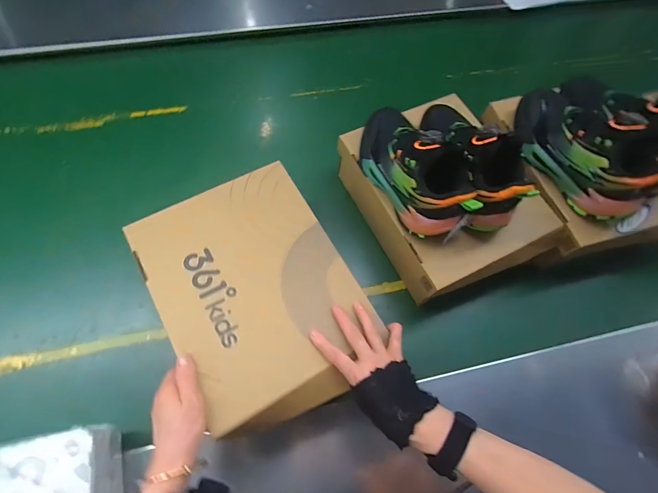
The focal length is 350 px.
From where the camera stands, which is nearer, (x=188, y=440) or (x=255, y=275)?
(x=188, y=440)

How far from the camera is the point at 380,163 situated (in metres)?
0.505

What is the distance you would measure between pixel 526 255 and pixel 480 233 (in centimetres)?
8.6

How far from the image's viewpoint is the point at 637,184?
0.457 meters

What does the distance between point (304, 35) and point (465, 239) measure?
652 mm

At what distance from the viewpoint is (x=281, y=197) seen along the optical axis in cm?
51.5

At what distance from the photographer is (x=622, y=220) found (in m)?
0.512

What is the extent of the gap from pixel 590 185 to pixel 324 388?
0.474 metres

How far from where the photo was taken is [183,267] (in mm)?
448

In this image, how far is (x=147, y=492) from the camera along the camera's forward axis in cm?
31.7

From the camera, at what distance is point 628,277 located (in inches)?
27.72

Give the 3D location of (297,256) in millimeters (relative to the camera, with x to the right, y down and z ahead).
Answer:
(-43, 14, 474)

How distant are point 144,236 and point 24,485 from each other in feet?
0.947

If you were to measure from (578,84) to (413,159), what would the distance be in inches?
15.21

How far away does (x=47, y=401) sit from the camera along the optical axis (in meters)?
0.487

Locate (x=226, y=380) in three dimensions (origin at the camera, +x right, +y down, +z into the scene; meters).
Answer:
(-0.119, 0.155, 0.400)

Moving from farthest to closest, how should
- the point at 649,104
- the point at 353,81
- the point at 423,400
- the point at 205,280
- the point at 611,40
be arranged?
the point at 611,40, the point at 353,81, the point at 649,104, the point at 205,280, the point at 423,400

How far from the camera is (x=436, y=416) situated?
1.198 feet

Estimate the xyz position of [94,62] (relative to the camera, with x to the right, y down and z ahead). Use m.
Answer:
(-0.515, -0.404, 0.759)

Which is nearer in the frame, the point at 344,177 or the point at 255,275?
the point at 255,275

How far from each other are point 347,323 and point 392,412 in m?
0.113

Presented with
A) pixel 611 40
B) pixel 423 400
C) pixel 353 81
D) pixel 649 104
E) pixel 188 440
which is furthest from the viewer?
pixel 611 40

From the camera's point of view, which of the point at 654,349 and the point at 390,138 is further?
the point at 654,349
